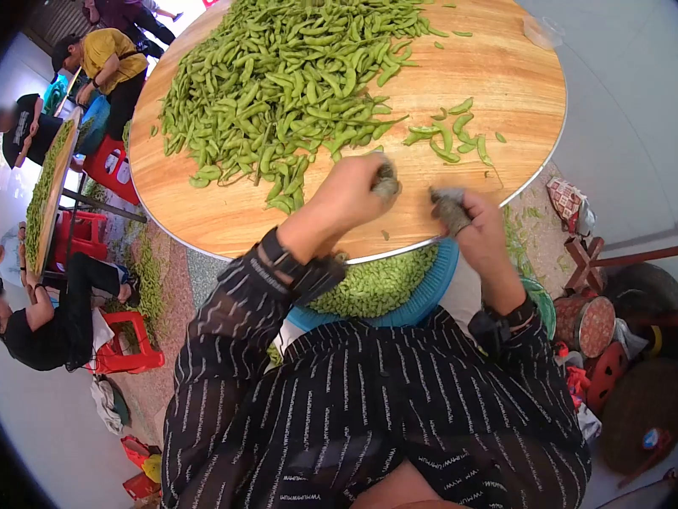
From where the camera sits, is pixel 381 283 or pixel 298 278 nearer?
pixel 298 278

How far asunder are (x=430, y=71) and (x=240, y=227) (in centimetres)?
40.7

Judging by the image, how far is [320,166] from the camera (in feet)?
1.177

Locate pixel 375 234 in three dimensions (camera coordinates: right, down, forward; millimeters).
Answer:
(47, -26, 331)

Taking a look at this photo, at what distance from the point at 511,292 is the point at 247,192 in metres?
0.383

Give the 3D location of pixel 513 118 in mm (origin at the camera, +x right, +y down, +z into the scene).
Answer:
(280, -220, 307)

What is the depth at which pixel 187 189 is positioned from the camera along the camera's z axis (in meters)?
0.401

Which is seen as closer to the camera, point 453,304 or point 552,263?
point 453,304

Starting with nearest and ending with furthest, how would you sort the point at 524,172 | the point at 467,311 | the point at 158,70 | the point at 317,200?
the point at 317,200 < the point at 524,172 < the point at 467,311 < the point at 158,70

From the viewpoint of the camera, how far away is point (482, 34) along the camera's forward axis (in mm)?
336

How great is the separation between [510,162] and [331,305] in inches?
17.97

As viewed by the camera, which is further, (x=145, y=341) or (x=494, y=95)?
(x=145, y=341)

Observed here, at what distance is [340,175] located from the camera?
0.875 feet

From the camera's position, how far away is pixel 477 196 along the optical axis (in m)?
0.240

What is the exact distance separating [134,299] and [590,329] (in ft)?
7.387

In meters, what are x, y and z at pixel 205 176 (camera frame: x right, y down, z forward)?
(-0.231, -0.130, 0.388)

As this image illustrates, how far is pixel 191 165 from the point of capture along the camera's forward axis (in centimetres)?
40.8

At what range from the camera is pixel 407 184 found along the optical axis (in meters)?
0.331

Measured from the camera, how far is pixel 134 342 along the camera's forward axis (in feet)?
3.837

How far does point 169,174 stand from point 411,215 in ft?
1.483

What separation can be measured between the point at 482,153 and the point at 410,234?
163 millimetres

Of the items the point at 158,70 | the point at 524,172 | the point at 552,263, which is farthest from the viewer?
the point at 552,263

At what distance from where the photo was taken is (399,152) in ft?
1.110
